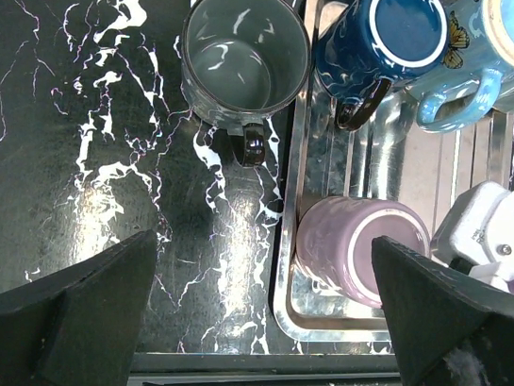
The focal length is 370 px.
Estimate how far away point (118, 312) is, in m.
0.11
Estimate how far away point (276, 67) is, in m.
0.31
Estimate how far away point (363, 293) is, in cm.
26.8
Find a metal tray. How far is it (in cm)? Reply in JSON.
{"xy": [403, 163], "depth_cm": 38.0}
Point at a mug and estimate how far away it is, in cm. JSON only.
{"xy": [388, 39], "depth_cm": 28.1}
